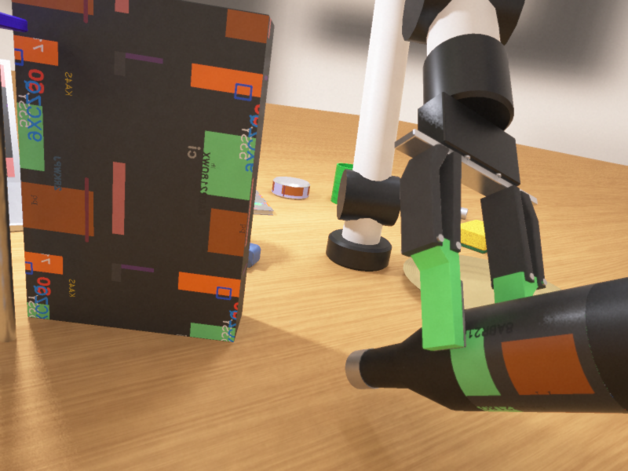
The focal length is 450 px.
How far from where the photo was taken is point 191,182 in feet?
1.235

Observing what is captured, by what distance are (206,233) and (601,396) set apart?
30.1cm

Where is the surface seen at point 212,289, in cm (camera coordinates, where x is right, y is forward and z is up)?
(-9.2, 40.7, -4.9)

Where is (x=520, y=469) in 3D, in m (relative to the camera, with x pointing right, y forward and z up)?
(0.148, 0.324, -0.169)

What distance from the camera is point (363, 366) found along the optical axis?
336mm

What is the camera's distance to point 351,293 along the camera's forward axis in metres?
0.569

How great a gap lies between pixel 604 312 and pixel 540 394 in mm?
52

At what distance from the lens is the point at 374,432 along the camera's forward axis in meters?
0.338

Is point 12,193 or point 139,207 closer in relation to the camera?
point 139,207

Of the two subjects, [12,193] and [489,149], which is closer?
[489,149]

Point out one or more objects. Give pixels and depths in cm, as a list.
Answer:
- can [290,188]: 98.2 cm
- box [140,160]: 37.0 cm
- bottle [518,356]: 22.1 cm

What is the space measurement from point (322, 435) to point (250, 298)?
8.51 inches

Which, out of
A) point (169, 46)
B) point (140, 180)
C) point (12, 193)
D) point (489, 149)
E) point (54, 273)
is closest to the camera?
point (489, 149)

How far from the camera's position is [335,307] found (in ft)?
1.727

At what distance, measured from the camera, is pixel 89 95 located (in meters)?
0.354

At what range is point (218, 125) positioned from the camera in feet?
1.189

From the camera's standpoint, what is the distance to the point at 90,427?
0.302 m

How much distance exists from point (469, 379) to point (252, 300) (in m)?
0.309
